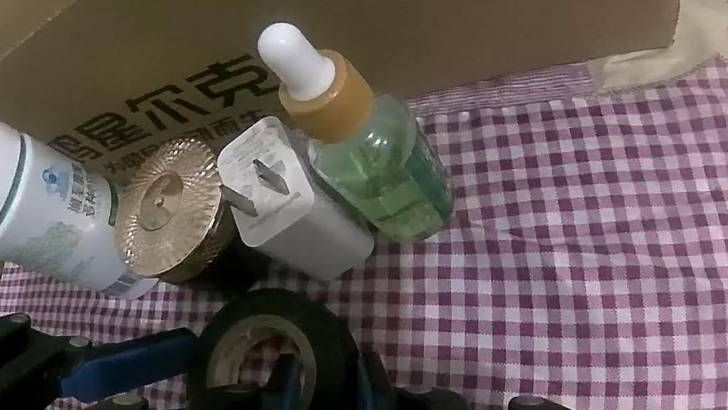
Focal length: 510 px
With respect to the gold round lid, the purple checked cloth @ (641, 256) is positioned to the right in the frame.
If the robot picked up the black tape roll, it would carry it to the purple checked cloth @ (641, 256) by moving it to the right in the frame.
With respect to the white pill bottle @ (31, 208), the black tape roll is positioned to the right in the frame.
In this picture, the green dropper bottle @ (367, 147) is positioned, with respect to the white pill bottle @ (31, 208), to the right.
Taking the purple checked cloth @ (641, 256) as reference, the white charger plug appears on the left side in the photo.
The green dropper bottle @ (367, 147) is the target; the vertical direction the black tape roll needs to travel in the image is up.
